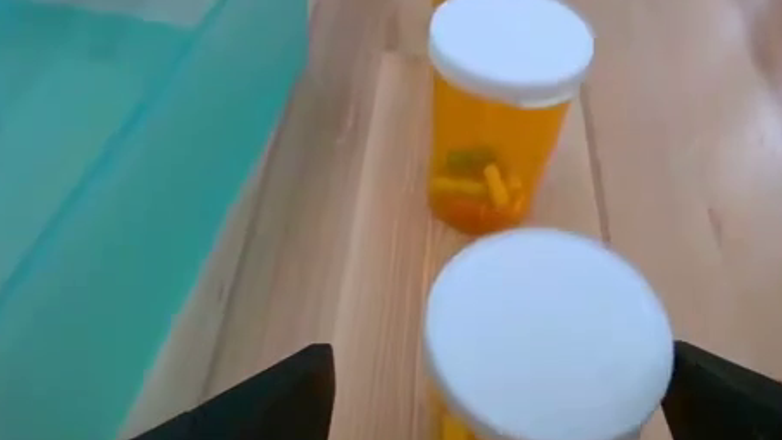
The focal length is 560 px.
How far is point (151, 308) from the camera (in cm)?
15.1
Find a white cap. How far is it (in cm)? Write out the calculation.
Position in the image: (548, 337)
Edges: (425, 343), (672, 343)
Span in the image = 672 − 425 = 247 px
True span ≈ 4.4 cm
Distance from the camera = focal length × true span / span in the image = 560 × 4.4 / 247 = 10.0 cm
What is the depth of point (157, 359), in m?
0.159
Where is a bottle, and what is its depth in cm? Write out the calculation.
Position in the image: (510, 40)
Edges: (434, 110), (565, 110)
Span in the image = 565 − 434 = 131 px
True span ≈ 3.7 cm
Distance from the camera = focal length × true span / span in the image = 560 × 3.7 / 131 = 15.8 cm
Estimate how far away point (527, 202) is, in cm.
19.4
